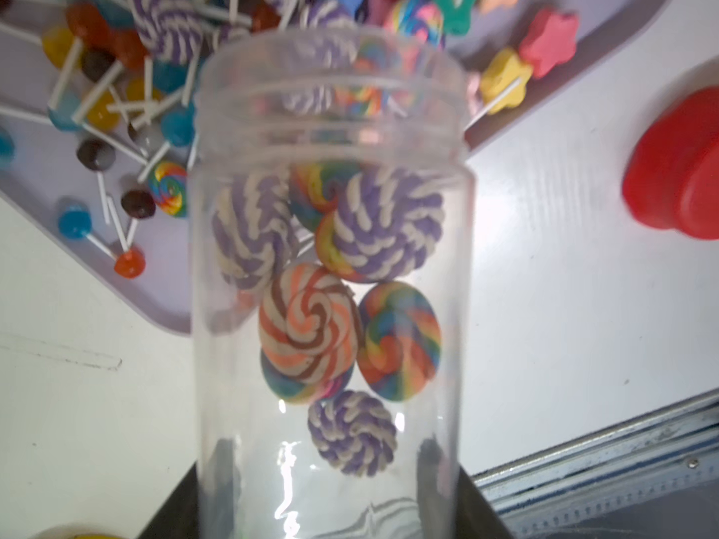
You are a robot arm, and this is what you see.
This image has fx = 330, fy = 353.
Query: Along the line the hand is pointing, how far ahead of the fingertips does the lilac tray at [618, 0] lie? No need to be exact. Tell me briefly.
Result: Estimated 12 centimeters.
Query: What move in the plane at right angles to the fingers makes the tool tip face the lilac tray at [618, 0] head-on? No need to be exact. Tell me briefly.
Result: Roughly 13 centimeters to the right and 12 centimeters up.
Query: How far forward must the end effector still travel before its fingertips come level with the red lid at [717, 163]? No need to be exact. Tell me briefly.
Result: Something like 10 centimeters.
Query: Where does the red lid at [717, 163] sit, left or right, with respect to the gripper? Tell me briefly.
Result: The answer is right.
